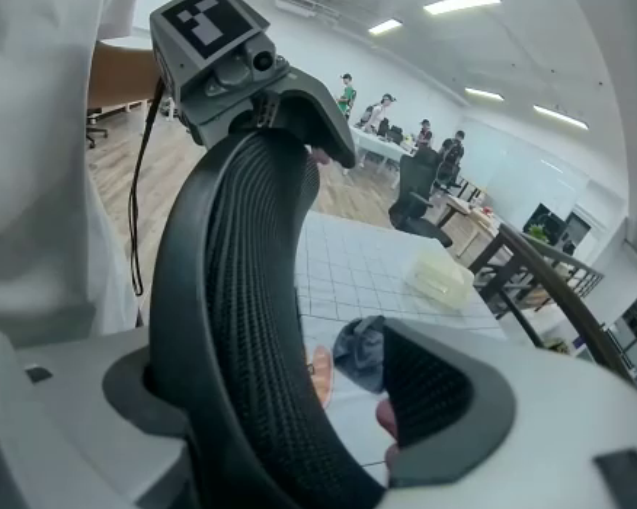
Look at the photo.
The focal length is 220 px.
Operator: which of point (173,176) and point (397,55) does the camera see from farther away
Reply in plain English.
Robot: In terms of distance to the camera, between point (173,176) and point (397,55) the larger belongs to point (397,55).
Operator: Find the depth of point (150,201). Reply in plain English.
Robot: The camera depth at point (150,201) is 1.52m.
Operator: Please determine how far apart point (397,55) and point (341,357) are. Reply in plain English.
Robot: Going straight from point (397,55) to point (341,357) covers 6.28m.
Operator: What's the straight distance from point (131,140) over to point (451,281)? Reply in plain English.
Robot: Straight-line distance, point (131,140) to point (451,281): 3.46m.
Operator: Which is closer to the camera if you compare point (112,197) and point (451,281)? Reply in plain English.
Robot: Between point (451,281) and point (112,197), the nearer to the camera turns out to be point (451,281).
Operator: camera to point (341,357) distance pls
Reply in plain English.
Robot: The camera is separated from point (341,357) by 0.45m.
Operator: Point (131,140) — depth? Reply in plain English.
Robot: Point (131,140) appears at a camera distance of 1.98m.
